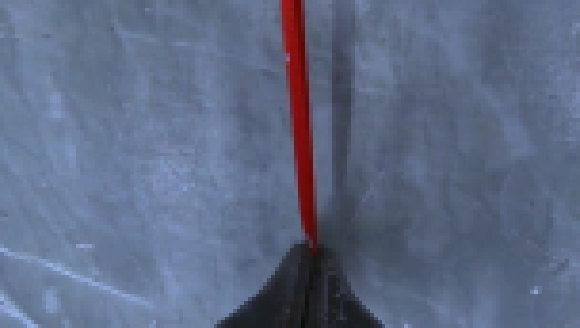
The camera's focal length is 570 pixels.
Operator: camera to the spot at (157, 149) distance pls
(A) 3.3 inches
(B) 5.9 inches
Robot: B
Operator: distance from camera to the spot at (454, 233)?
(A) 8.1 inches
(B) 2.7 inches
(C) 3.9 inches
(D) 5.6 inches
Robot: D
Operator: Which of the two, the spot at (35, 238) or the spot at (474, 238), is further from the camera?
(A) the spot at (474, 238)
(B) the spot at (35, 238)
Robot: B
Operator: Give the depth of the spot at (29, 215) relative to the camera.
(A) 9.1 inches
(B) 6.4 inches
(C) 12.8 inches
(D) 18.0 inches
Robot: B
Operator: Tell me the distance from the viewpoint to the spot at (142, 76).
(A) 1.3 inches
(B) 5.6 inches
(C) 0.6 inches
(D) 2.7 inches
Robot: B
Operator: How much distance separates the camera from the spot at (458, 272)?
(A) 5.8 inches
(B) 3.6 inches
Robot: A
